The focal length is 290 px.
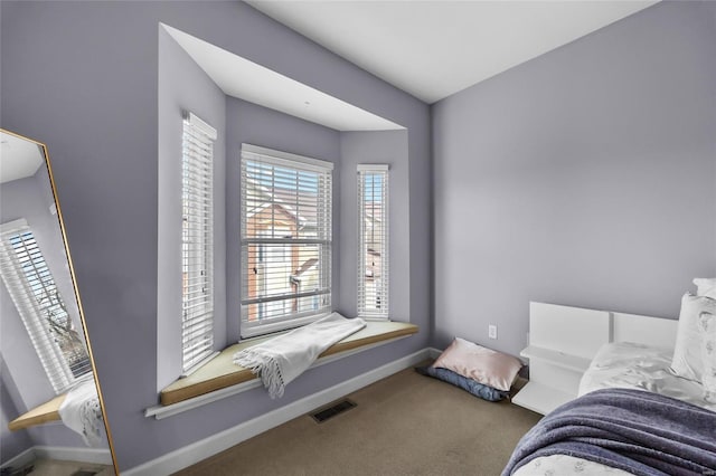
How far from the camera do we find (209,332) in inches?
84.0

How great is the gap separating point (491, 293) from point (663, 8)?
2.31 metres

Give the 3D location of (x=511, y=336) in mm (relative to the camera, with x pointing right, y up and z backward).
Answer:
(1380, -888, -2607)

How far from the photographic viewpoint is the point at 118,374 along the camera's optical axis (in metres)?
1.46

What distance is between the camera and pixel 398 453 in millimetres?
1813

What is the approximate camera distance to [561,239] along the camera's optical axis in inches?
92.2

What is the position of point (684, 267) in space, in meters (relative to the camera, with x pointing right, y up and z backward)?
(2.04, -0.19, -1.82)

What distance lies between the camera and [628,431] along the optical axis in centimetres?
89

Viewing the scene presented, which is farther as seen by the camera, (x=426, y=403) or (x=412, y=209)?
(x=412, y=209)

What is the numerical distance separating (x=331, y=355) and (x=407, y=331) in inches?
34.6

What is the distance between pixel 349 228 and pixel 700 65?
8.97 ft

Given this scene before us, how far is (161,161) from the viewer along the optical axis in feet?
5.34

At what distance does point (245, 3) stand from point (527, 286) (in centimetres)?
302

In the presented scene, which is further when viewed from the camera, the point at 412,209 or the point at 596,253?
the point at 412,209

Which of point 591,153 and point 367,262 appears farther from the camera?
point 367,262

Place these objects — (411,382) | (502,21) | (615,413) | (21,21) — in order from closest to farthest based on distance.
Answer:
1. (615,413)
2. (21,21)
3. (502,21)
4. (411,382)

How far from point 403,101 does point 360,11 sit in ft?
3.73

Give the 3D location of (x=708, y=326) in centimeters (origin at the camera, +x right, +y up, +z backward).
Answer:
(159, -40, -132)

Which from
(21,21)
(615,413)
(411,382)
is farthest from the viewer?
(411,382)

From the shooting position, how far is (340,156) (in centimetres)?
318

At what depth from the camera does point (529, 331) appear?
8.02ft

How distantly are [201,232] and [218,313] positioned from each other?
645mm

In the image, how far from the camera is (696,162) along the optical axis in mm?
1792
